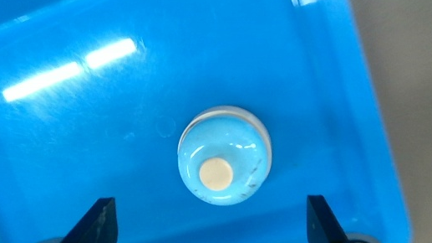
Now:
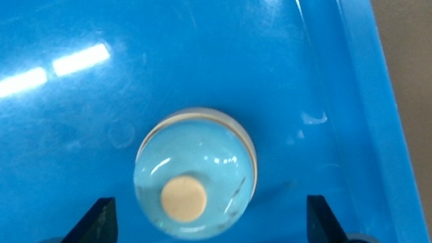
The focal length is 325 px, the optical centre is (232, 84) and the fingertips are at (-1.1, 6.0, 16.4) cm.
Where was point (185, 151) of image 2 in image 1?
[215, 139]
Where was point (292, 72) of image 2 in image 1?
[294, 70]
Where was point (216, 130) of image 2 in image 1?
[238, 123]
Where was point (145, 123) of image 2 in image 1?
[184, 118]
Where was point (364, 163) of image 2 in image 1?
[353, 147]
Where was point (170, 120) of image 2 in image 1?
[203, 116]
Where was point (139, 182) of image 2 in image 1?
[182, 162]
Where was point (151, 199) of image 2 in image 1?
[192, 175]
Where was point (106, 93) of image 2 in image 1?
[153, 95]
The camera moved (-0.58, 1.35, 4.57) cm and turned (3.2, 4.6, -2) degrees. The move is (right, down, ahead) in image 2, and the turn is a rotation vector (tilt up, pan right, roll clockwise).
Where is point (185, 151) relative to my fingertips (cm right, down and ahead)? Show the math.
In image 1: (215, 139)
Lens distortion: small
With the camera's turn undone = (215, 139) rotated by (-3.2, -4.6, 2) degrees = (186, 157)
Disparity in y = 157 - 151 = 6 px, too small to triangulate
Depth ≈ 14.3 cm
Right of the camera = (x - centre x) * depth / focal length = (185 - 232) * 14.3 / 325 = -2.1 cm
Down from the camera = (y - centre y) * depth / focal length = (151 - 84) * 14.3 / 325 = 2.9 cm
From the fingertips = (right, down, depth) - fingertips = (-2.1, 2.9, 14.3) - (-1.1, 6.0, 16.4) = (-1.0, -3.1, -2.1) cm
Would the fingertips close on that exact spot? no
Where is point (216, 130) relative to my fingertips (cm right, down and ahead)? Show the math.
In image 1: (238, 123)
Lens distortion: small, but there's too little parallax to triangulate reliably
Depth ≈ 15.1 cm
Right of the camera = (x - centre x) * depth / focal length = (216 - 232) * 15.1 / 325 = -0.7 cm
Down from the camera = (y - centre y) * depth / focal length = (130 - 84) * 15.1 / 325 = 2.1 cm
From the fingertips = (right, down, depth) - fingertips = (-0.7, 2.1, 15.1) - (-1.1, 6.0, 16.4) = (0.4, -3.9, -1.3) cm
Would the fingertips close on that exact spot? no
